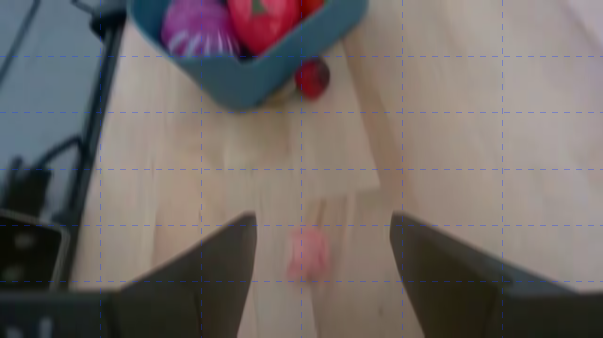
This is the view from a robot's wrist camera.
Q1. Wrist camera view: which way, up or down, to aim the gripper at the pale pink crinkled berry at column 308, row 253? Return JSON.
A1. {"result": "down"}

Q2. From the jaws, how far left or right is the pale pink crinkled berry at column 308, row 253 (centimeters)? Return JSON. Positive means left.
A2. {"left_cm": 0.6}

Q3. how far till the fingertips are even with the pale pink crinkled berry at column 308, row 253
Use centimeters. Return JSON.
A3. {"result_cm": 2.6}

